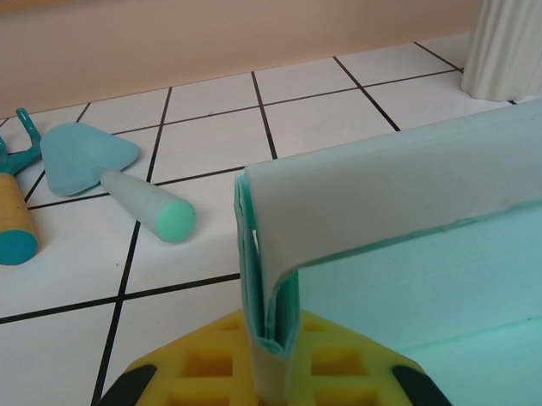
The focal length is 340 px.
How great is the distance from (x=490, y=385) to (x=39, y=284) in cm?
23.0

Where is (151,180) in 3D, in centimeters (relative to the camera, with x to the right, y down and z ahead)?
(-9.2, -1.7, 26.1)

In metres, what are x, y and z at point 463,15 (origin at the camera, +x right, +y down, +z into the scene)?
(0.245, -0.238, 0.429)

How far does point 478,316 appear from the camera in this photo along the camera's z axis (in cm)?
13.3

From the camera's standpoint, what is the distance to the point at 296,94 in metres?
0.342

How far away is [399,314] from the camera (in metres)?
0.124

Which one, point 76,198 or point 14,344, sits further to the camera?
point 76,198

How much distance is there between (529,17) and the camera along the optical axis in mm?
237

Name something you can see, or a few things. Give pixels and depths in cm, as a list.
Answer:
- toy trowel [92, 154]: 27.7 cm

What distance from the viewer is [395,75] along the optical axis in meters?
0.343

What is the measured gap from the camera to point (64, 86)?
16.66 inches

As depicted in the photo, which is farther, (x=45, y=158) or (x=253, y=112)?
(x=253, y=112)

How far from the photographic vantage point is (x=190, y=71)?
428 millimetres

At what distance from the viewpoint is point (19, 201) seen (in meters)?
0.236

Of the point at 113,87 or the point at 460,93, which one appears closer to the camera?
the point at 460,93

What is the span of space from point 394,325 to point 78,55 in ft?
1.483

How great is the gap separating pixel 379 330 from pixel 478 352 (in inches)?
1.82

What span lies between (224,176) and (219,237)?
0.205ft
